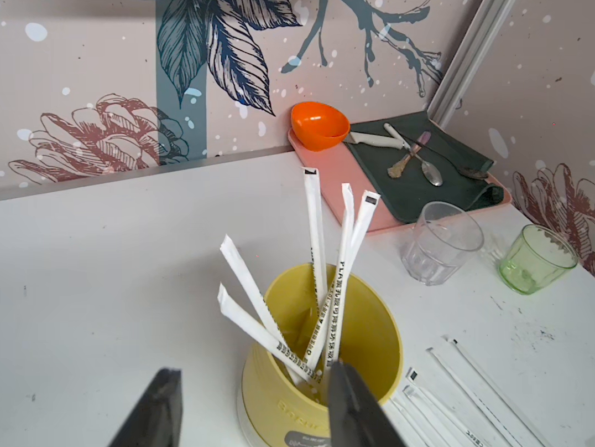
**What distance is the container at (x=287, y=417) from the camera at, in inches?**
11.0

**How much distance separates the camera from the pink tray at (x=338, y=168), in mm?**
701

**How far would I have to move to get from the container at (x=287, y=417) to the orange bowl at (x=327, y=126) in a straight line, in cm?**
53.4

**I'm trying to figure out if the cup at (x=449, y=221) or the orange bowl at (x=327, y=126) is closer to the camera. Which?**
cup

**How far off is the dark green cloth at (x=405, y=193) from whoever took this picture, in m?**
0.676

